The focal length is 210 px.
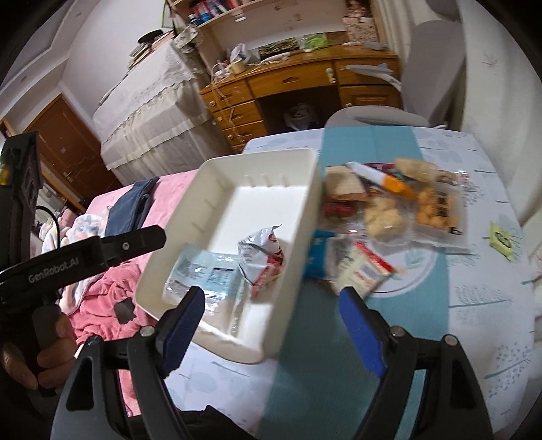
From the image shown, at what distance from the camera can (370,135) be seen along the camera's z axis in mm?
402

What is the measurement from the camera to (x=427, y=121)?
368mm

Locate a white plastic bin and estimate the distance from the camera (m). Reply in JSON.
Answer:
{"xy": [217, 173], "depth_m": 0.419}

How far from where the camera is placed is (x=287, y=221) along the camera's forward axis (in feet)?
1.156

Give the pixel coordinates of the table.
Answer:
(457,322)

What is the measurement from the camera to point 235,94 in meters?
1.015

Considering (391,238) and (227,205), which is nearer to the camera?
(391,238)

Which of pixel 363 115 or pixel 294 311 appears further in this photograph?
pixel 363 115

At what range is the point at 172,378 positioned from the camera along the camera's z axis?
265 mm

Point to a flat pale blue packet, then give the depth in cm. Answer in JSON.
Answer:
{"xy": [203, 271], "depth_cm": 33.0}

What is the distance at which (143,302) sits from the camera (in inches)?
11.07

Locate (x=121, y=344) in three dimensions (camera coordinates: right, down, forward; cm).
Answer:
(-6.5, 4.8, 6.3)

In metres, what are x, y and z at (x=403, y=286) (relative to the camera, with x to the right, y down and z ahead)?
(0.178, 0.072, 0.233)

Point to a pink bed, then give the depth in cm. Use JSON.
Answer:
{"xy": [98, 288], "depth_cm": 61.7}

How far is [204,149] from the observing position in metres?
1.326

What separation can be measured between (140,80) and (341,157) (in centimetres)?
164.1

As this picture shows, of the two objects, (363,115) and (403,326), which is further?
(363,115)

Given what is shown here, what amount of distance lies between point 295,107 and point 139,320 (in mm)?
1648

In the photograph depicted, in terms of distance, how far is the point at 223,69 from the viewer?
103.9 centimetres

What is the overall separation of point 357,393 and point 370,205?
26.2cm

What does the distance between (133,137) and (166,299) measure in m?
1.651
